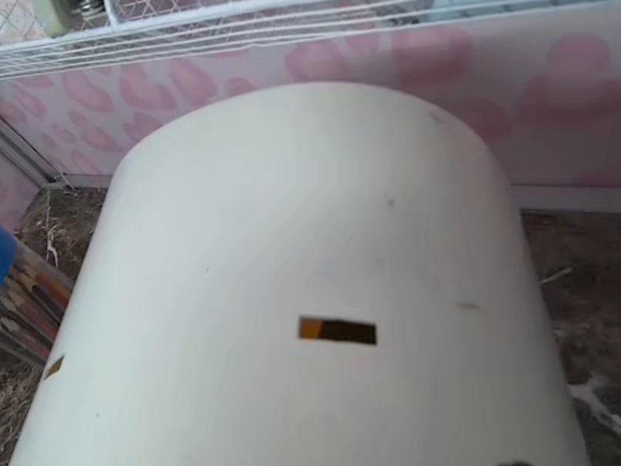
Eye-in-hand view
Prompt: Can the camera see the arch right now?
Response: yes

